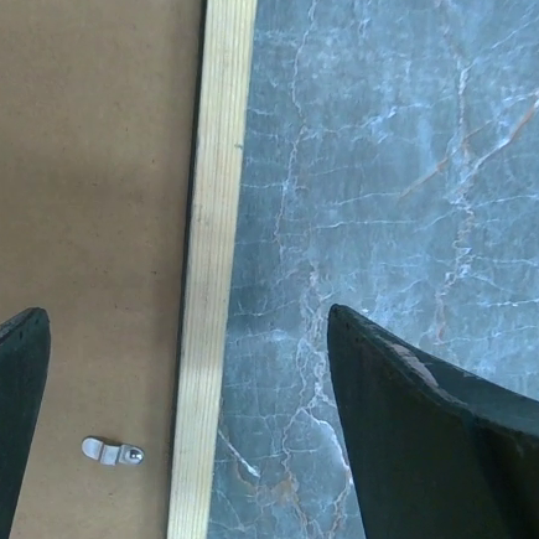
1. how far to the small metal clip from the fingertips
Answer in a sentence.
Distance is 80 millimetres.
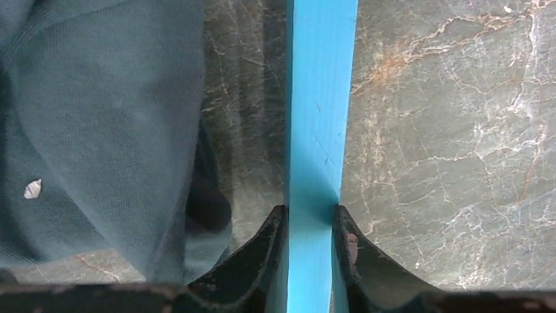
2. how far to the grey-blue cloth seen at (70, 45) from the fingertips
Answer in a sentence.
Distance is 96 millimetres.
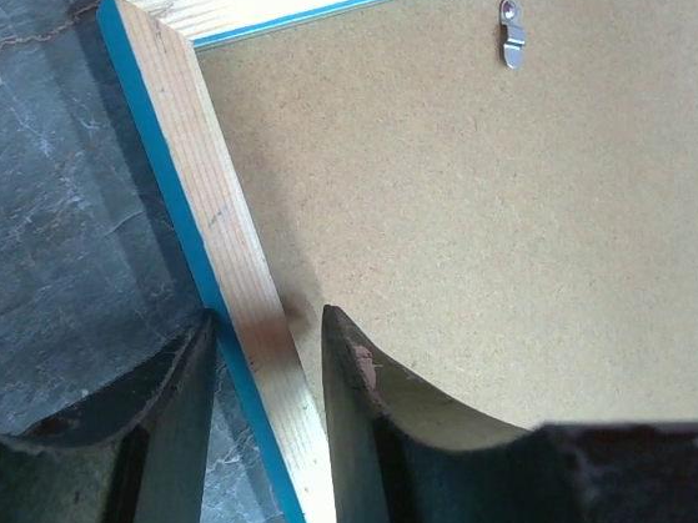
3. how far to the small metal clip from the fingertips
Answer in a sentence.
Distance is 134 millimetres.
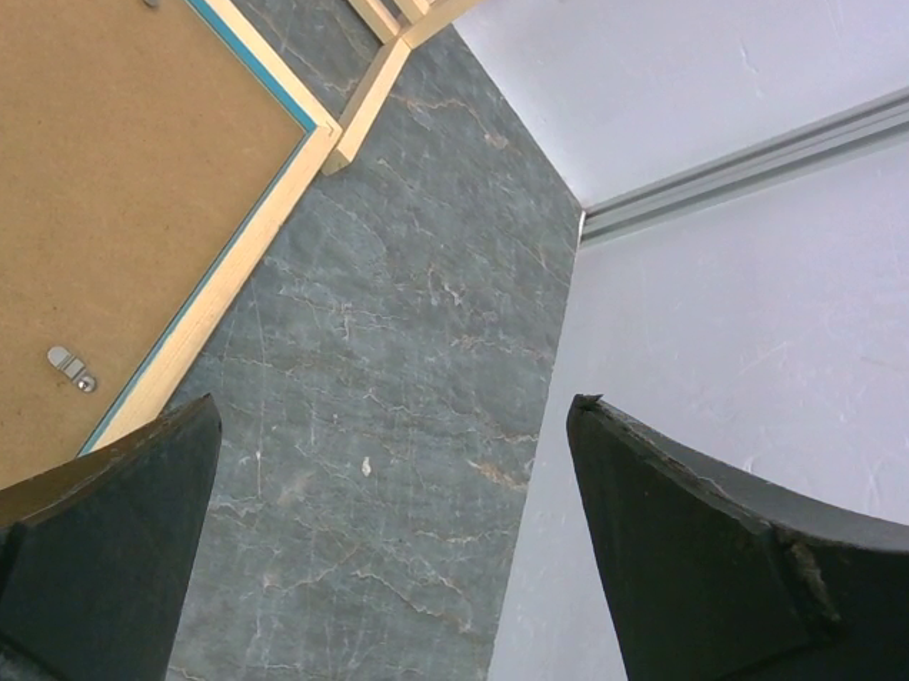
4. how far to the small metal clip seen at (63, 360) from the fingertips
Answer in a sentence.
Distance is 165 millimetres.
